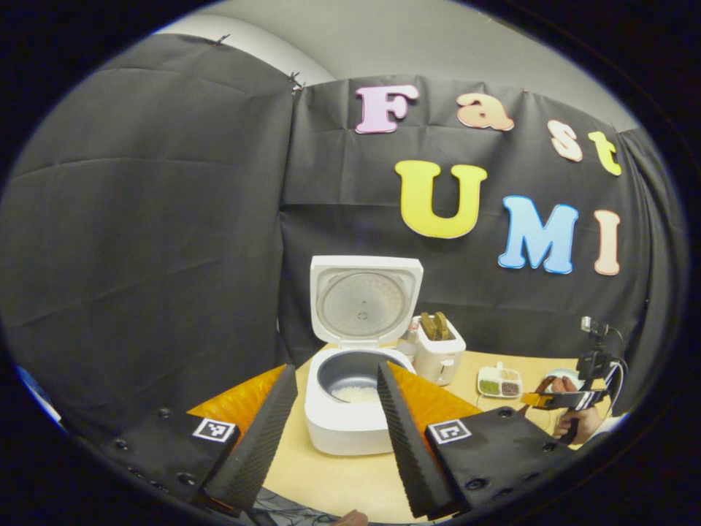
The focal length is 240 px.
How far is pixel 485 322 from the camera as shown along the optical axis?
86.8 cm

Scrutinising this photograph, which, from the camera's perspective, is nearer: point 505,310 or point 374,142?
point 505,310

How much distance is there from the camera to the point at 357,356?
23.33 inches

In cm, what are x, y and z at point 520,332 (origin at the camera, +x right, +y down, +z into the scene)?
(77.3, 34.9, 80.5)

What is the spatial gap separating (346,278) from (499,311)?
2.442 ft

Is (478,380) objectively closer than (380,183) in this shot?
Yes

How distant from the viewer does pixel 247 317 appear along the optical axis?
3.098 ft

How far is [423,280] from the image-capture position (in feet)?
3.111

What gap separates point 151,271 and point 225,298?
0.353 m

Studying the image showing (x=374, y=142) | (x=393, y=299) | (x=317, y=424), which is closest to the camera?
(x=317, y=424)

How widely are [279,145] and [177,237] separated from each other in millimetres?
756

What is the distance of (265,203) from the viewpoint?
1.013 metres

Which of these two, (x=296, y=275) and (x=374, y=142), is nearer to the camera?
(x=374, y=142)

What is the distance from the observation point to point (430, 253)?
928 millimetres

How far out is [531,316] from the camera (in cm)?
78.0

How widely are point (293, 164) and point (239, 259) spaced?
62.9cm

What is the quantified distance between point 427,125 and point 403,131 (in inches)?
4.85

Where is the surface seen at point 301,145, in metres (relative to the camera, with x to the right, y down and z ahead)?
(-0.255, -0.713, 1.082)

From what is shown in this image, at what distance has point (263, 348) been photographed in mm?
1022

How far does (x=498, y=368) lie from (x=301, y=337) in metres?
0.967

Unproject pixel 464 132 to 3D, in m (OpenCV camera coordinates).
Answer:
(0.516, -0.660, 0.795)

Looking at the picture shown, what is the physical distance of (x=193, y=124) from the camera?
57.4 cm

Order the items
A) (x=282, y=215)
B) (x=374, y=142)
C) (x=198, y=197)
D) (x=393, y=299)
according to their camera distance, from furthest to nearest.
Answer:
(x=282, y=215), (x=374, y=142), (x=198, y=197), (x=393, y=299)
